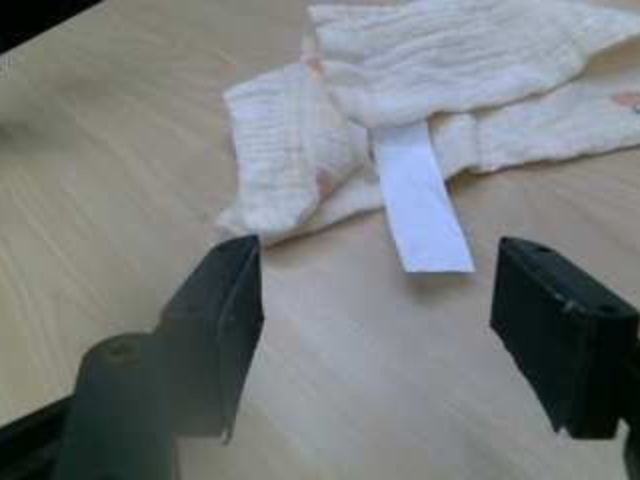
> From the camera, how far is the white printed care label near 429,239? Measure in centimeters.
18.2
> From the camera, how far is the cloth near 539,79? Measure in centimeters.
23.9
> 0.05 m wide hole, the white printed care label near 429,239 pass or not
Yes
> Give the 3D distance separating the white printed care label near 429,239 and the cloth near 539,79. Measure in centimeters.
12.8
